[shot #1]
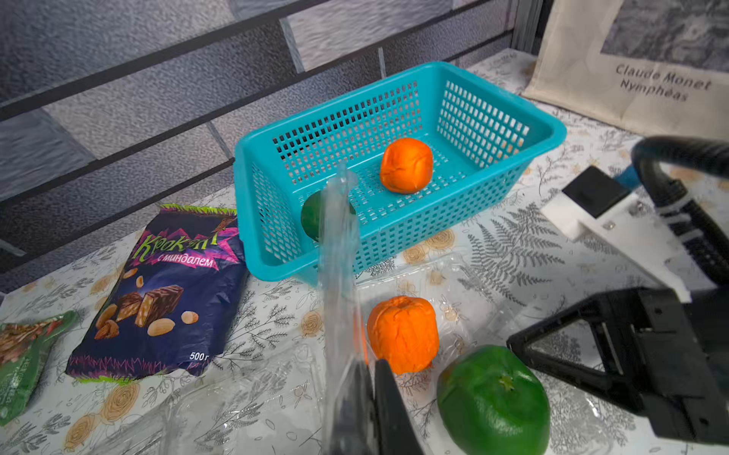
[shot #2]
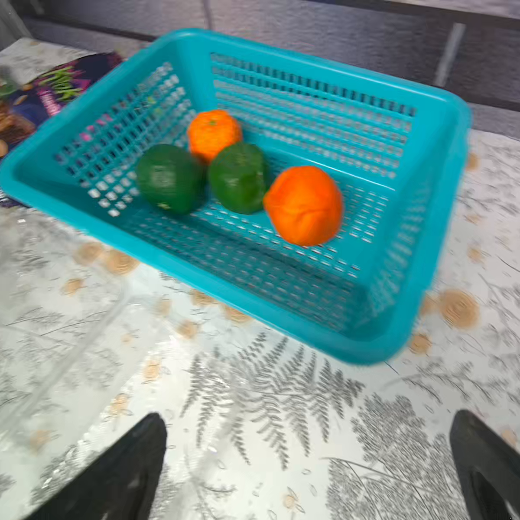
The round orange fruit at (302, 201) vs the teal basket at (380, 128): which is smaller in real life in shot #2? the round orange fruit
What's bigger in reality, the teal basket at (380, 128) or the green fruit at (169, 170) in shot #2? the teal basket
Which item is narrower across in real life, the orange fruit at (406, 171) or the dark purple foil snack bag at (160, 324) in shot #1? the orange fruit
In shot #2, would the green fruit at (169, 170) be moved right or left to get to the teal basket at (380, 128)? right
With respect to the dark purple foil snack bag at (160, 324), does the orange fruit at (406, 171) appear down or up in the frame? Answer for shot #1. up
